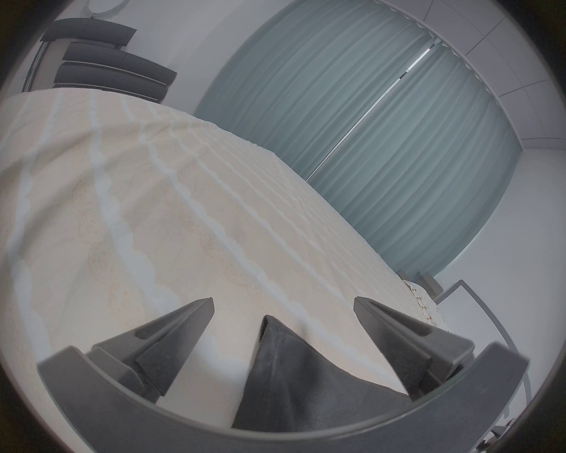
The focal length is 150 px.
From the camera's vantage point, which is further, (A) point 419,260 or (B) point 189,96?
(B) point 189,96

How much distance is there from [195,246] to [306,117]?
1.467m

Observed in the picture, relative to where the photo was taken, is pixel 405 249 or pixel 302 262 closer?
pixel 302 262

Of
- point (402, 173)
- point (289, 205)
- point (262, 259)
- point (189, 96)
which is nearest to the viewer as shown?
point (262, 259)

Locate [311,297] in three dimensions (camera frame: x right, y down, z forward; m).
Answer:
(0.033, 0.080, 0.163)

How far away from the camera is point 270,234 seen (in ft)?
0.669

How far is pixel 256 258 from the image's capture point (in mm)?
152

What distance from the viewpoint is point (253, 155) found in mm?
542

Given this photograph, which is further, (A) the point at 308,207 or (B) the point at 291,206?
(A) the point at 308,207

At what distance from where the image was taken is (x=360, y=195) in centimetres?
122.9

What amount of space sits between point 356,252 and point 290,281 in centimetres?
44.1

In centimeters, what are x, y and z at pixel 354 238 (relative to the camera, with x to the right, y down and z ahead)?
(35.0, 5.8, 70.1)

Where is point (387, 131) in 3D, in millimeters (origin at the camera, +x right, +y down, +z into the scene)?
(900, -805, 1012)

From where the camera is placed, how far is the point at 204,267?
0.104 metres

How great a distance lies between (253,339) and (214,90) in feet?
7.264

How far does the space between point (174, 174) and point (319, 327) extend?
230 millimetres

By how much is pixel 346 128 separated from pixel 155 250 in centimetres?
147.3

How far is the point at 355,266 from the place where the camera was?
1.213 ft

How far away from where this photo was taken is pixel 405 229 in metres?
1.179

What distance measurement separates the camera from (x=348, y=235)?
2.120 feet

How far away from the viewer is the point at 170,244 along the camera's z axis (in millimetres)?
97

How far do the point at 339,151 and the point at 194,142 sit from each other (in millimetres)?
1228

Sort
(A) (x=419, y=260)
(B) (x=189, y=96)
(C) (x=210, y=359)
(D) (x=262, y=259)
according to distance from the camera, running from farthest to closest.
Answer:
(B) (x=189, y=96)
(A) (x=419, y=260)
(D) (x=262, y=259)
(C) (x=210, y=359)
